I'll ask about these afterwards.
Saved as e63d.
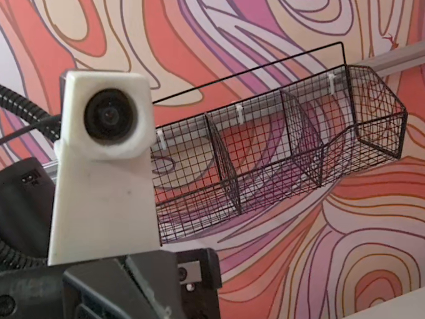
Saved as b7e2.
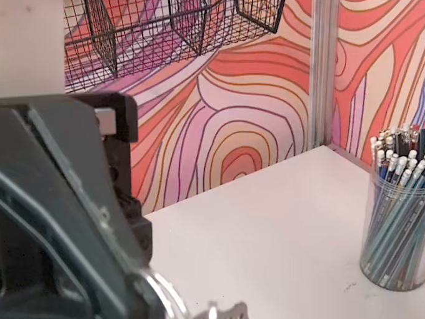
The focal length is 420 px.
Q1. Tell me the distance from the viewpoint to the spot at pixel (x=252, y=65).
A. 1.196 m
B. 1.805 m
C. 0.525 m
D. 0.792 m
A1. D.

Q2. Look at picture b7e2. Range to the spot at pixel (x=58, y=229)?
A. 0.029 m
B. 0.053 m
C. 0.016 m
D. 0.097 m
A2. D.

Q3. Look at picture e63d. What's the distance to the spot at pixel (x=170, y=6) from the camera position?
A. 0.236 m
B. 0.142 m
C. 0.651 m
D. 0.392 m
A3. C.

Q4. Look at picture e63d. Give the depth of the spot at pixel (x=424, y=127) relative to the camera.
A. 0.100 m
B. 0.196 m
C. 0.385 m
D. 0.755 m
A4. D.

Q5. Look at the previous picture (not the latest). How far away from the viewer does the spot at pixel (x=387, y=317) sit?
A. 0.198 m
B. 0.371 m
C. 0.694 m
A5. C.

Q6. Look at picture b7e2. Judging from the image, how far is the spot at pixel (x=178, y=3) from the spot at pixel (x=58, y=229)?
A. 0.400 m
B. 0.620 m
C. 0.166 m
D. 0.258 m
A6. B.

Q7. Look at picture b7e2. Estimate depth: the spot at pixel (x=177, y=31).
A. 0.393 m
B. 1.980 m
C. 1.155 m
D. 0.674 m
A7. D.

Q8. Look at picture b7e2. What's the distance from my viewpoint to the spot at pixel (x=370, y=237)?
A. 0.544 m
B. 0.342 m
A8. A.

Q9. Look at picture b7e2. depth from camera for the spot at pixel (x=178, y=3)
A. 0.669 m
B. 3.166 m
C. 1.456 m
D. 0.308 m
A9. A.

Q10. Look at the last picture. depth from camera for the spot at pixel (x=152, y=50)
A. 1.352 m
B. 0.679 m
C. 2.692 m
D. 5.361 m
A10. B.

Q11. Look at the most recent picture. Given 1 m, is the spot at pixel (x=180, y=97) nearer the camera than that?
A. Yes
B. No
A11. A.

